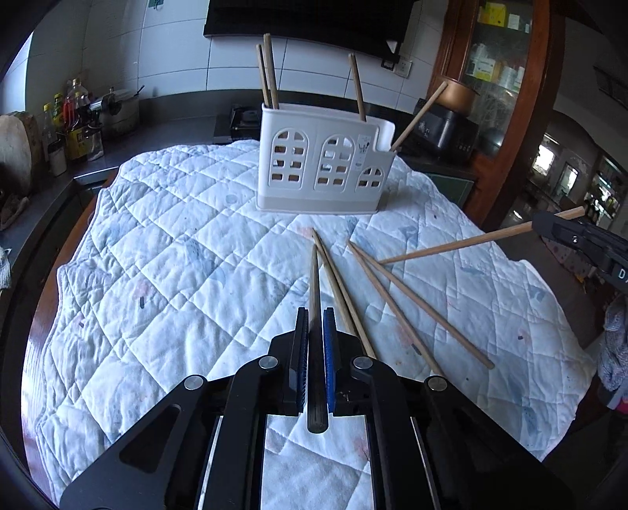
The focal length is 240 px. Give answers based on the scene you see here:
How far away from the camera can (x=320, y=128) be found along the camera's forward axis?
0.856ft

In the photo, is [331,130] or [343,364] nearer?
[343,364]

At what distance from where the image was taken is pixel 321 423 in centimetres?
6.8

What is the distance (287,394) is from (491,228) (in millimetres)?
1373

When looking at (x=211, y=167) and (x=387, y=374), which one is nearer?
(x=387, y=374)

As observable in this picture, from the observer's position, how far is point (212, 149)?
0.49 metres

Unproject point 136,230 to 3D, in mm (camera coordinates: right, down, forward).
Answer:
(-242, -32, 259)

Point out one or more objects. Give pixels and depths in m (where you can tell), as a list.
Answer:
- white utensil holder [326,169]: 0.305 m
- quilted cloth [157,283]: 0.210 m
- wooden chopstick [314,283]

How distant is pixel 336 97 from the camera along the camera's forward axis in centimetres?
98.3

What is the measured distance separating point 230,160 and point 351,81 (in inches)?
35.07

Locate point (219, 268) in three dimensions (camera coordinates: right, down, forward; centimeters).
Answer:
(-10.3, 1.5, 24.1)

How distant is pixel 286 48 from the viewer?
0.76m

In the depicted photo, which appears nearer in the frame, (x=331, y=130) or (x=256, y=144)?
(x=331, y=130)

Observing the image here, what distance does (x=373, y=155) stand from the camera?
30.4 cm

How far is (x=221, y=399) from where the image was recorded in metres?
0.06

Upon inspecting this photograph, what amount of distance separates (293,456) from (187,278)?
0.19 meters

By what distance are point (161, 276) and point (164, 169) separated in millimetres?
293

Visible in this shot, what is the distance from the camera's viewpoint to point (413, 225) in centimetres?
37.2
